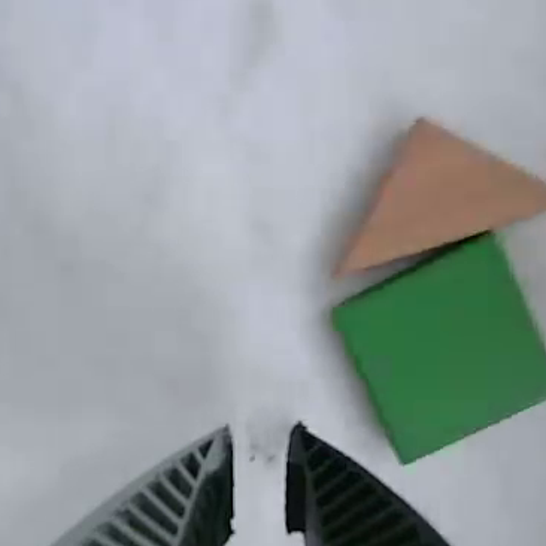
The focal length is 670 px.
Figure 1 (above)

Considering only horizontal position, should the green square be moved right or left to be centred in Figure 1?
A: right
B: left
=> B
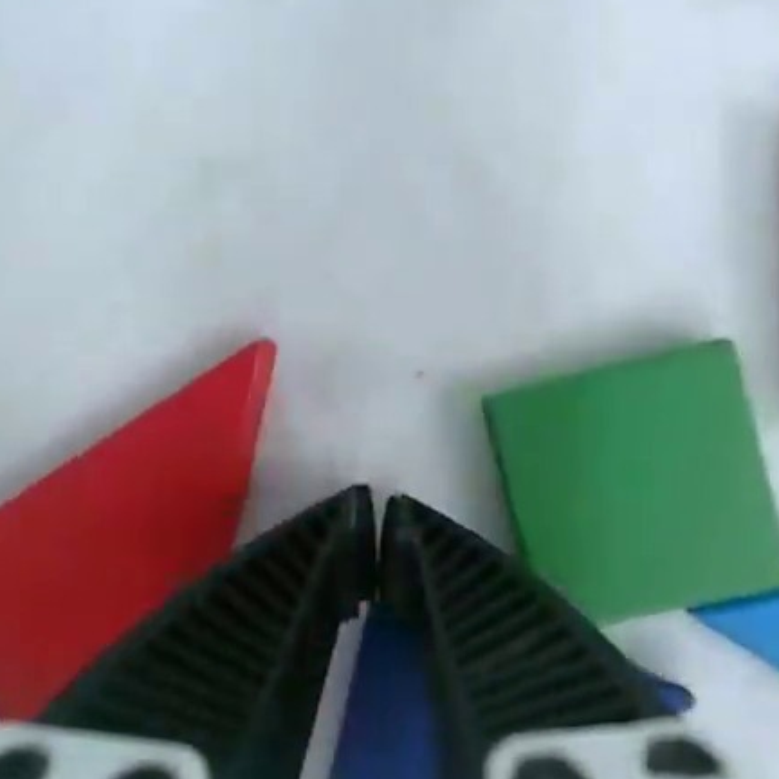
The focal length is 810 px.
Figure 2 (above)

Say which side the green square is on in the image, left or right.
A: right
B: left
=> A
